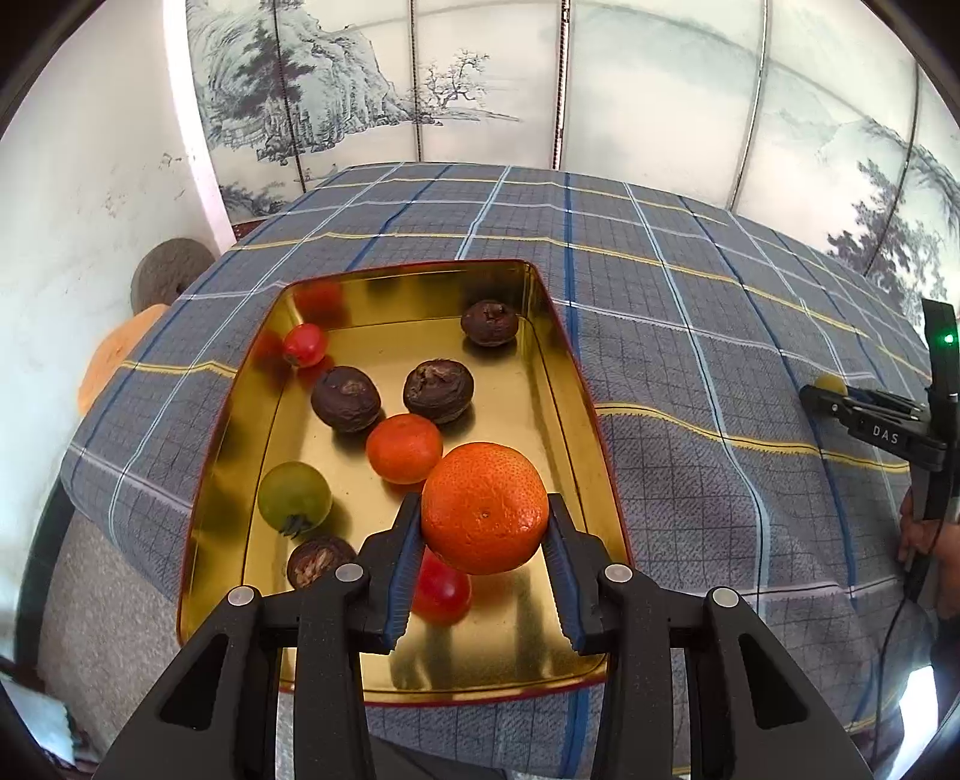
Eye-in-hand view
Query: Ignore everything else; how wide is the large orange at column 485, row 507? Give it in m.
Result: about 0.035 m
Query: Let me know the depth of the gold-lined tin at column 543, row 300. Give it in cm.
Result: about 21.3 cm
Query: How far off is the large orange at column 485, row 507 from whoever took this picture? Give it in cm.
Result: about 9.3 cm
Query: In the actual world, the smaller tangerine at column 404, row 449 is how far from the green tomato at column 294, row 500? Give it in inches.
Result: about 2.2 in
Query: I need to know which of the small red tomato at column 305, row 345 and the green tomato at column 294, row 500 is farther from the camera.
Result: the small red tomato
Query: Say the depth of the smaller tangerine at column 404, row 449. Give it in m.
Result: about 0.166 m
